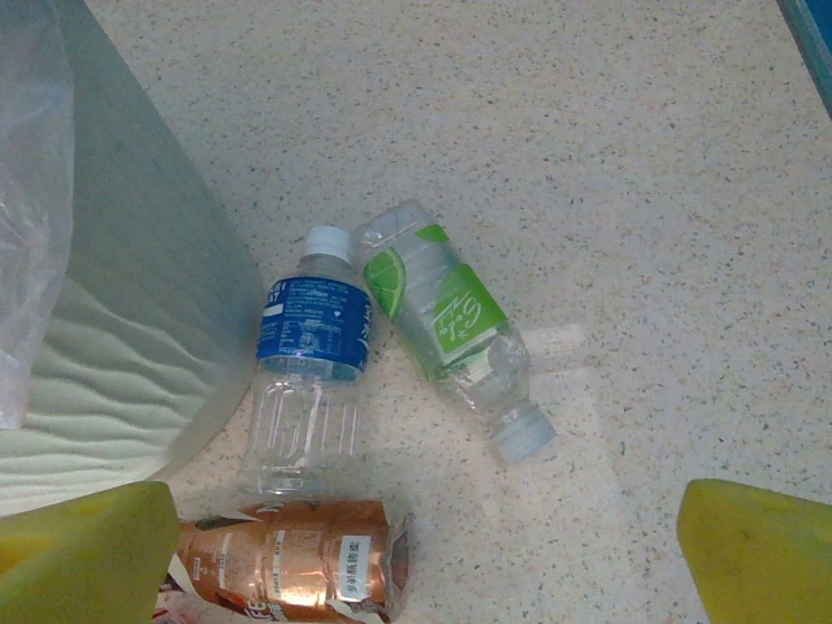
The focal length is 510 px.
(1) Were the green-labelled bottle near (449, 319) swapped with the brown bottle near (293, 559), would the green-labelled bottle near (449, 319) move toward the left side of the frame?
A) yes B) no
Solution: A
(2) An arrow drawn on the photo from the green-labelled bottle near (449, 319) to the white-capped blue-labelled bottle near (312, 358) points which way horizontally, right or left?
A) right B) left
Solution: B
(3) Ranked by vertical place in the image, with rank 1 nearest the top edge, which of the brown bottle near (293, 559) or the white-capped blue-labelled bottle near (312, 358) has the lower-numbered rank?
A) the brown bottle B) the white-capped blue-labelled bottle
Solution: B
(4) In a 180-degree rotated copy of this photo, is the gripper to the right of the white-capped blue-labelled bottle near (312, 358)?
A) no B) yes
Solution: A
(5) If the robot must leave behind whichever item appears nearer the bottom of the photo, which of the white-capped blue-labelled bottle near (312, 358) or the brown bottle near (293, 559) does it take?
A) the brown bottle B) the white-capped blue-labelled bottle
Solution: B
